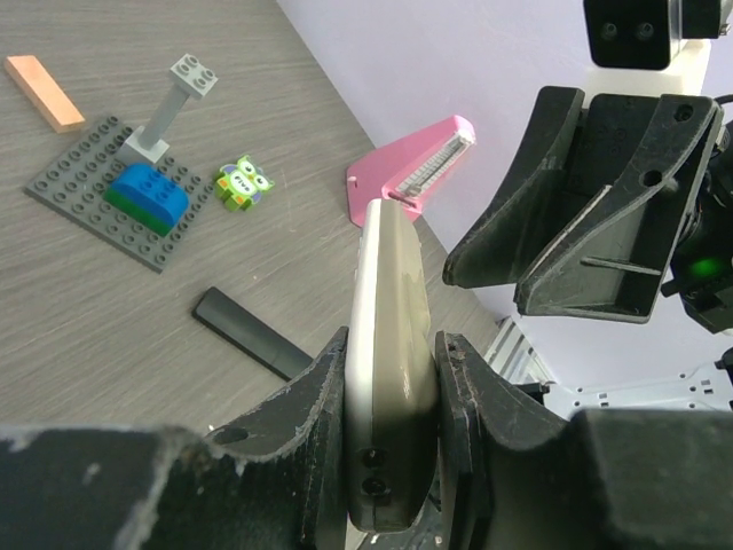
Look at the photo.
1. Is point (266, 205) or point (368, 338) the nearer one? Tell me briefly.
I'd say point (368, 338).
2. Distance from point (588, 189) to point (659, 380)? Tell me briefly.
Approximately 389 mm.
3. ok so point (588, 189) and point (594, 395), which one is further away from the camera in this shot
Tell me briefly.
The more distant is point (594, 395).
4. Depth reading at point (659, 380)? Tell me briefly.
Roughly 519 mm from the viewpoint.
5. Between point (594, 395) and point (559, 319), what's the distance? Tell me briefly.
Somewhere around 321 mm.
